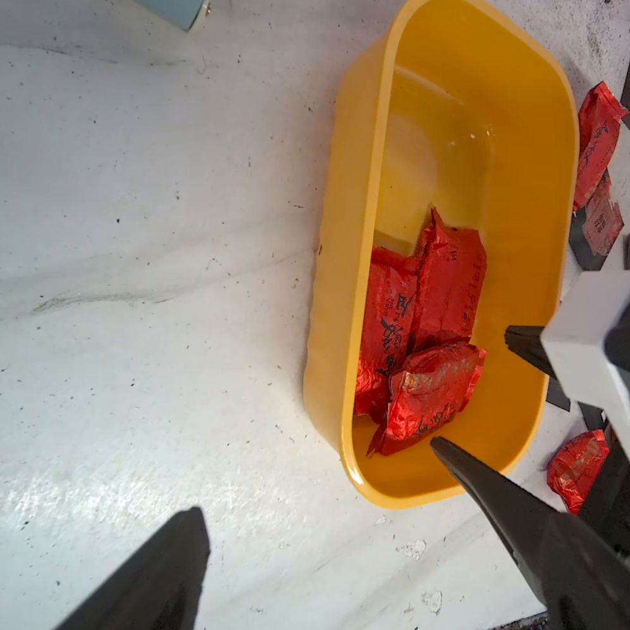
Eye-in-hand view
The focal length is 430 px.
gripper has to go left to reach the yellow box located at (455,106)?
(a) Yes
(b) No
=> (b) No
Tool tip moves 0.5 metres along its heading. Still short of the yellow box located at (455,106) afterwards?
(a) No
(b) Yes
=> (a) No
